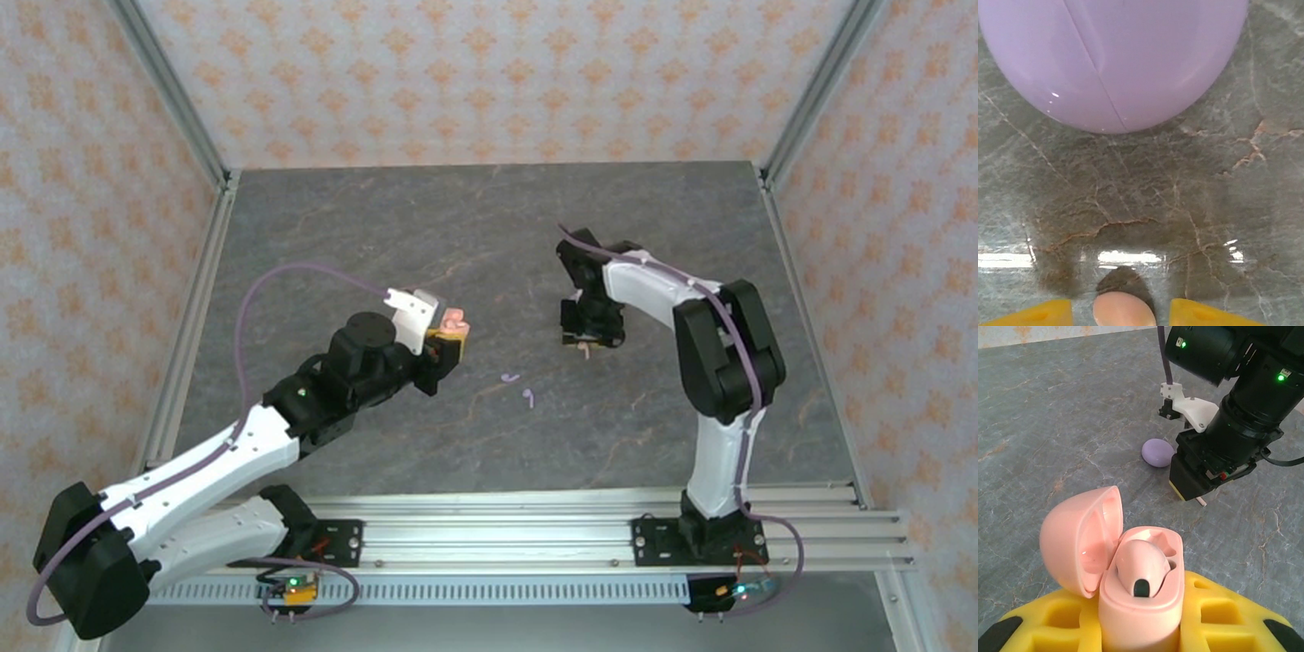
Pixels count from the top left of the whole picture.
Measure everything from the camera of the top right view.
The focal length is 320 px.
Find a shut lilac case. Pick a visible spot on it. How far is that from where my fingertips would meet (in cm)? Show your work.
Where the fingertips would meet: at (1120, 312), depth: about 9.3 cm
Shut lilac case: at (1108, 57), depth: about 5.6 cm
Forward = object depth - fingertip depth = 5.6 - 9.3 = -3.7 cm
Right of the fingertips: about -0.2 cm
Down from the fingertips: about -5.9 cm
Total distance = sqrt(forward^2 + right^2 + down^2) = sqrt((-3.7)^2 + (-0.2)^2 + (-5.9)^2) = 7.0 cm
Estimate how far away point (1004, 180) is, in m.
0.086
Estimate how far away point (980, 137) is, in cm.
8.2
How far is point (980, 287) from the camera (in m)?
0.100
